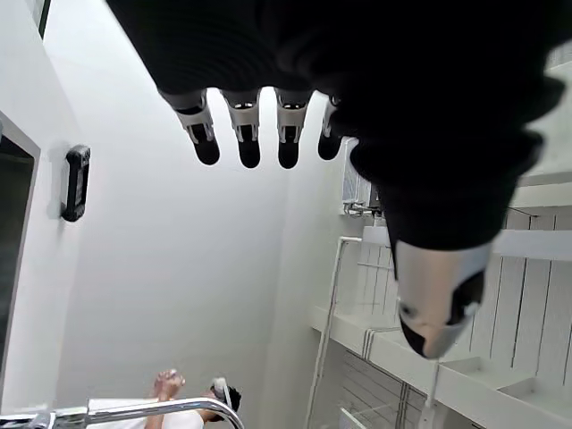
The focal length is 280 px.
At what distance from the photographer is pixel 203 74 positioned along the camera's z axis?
74mm

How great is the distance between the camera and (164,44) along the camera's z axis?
0.06 meters

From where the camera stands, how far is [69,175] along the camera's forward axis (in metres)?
0.74

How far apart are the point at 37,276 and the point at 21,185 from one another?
209mm

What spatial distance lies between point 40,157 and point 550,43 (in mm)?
649

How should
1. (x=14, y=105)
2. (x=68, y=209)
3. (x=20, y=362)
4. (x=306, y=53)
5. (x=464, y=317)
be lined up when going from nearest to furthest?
(x=306, y=53) → (x=464, y=317) → (x=14, y=105) → (x=20, y=362) → (x=68, y=209)

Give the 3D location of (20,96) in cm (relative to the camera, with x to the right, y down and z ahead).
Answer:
(-32.1, -15.9, 32.8)

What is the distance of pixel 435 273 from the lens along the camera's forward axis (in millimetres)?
70

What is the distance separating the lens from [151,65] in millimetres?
69

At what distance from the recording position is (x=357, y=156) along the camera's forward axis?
6.5 cm

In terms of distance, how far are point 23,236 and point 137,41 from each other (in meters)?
0.57

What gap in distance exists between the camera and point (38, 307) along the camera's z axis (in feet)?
2.09

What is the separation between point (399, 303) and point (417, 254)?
0.02m

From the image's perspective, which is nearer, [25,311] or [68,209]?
[25,311]

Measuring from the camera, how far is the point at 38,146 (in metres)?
0.45

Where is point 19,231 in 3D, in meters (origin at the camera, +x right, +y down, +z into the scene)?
(-0.445, 0.001, 0.457)

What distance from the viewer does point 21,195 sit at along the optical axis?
45.5 centimetres

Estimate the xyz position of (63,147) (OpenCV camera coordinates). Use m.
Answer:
(-0.511, -0.188, 0.628)

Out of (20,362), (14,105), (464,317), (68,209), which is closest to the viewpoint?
(464,317)

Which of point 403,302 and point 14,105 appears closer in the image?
point 403,302

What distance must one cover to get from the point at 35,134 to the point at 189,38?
520 millimetres
